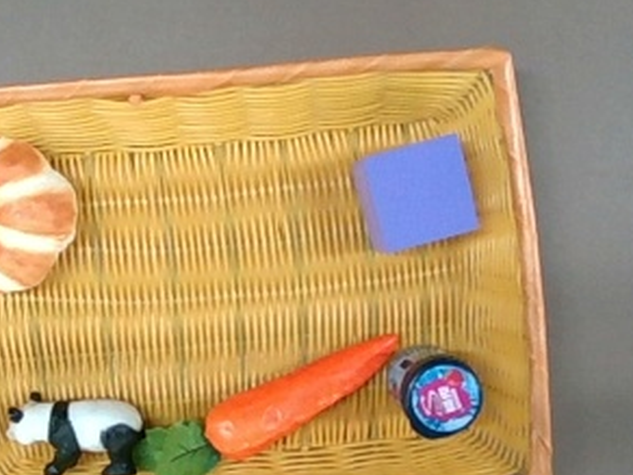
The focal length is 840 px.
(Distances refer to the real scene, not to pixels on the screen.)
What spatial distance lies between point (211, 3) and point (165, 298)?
7.94 inches

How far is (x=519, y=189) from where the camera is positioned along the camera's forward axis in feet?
1.72

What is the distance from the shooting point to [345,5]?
58.4 cm

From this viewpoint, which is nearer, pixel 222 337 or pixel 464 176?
pixel 464 176

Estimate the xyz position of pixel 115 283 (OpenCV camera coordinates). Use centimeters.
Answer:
(-13.8, 3.2, 57.1)

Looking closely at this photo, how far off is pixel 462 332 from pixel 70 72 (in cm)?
32.1

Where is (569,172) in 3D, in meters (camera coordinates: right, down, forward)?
(0.174, -0.044, 0.593)

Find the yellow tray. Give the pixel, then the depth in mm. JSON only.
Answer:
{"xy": [198, 79], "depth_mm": 519}

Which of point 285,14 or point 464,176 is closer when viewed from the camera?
point 464,176

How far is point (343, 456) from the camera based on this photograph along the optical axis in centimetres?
56.8

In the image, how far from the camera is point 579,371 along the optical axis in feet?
1.95

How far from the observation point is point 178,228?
22.60 inches

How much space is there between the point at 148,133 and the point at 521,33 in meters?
0.26

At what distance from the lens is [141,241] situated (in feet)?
1.88

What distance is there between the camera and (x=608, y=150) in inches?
23.41

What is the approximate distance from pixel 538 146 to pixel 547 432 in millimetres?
197

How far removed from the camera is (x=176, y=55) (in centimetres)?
57.8

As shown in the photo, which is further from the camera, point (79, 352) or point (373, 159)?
point (79, 352)
